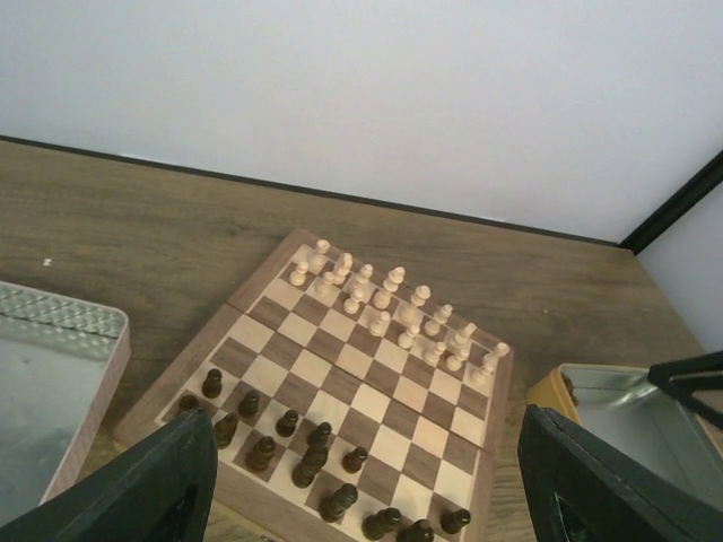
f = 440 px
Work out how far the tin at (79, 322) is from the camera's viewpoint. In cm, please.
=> Close to 35.7 centimeters.
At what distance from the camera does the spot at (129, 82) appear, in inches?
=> I'd estimate 19.0 inches.
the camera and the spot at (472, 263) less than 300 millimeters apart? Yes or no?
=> no
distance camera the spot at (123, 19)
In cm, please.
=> 43.4 centimeters from the camera.
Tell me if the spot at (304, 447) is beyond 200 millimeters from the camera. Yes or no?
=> yes
